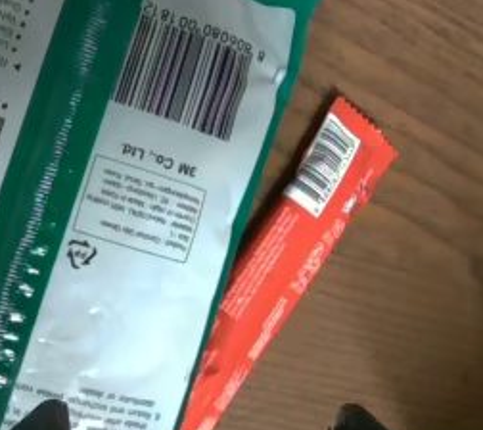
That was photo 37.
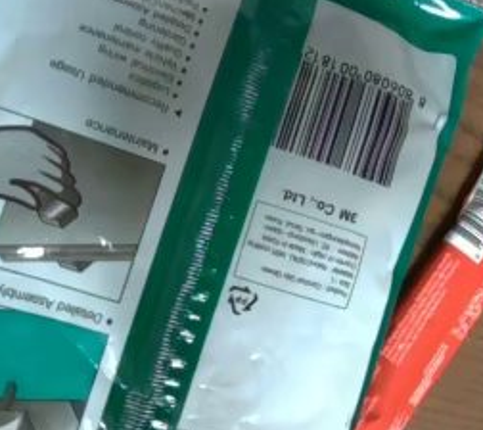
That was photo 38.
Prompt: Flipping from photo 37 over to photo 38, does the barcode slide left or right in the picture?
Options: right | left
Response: right

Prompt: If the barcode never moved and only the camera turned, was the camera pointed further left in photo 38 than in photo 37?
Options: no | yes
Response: yes

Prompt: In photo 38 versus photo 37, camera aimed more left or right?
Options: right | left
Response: left

